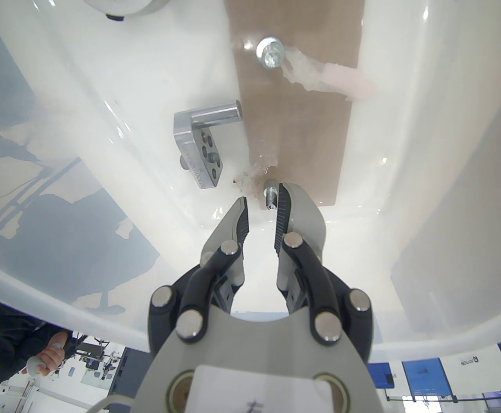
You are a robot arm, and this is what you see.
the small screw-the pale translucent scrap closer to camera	pale translucent scrap
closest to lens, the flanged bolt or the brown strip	flanged bolt
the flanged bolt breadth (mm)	14
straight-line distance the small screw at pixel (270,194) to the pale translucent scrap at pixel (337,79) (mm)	81
